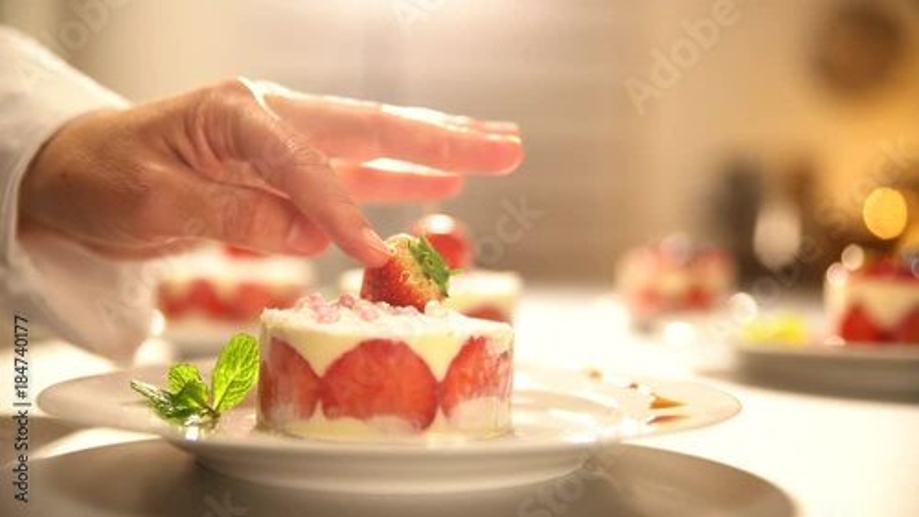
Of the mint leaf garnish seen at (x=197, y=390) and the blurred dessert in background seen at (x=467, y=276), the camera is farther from the blurred dessert in background.
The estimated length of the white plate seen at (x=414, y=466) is 19.6 centimetres.
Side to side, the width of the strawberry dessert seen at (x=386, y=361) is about 7.8 centimetres.
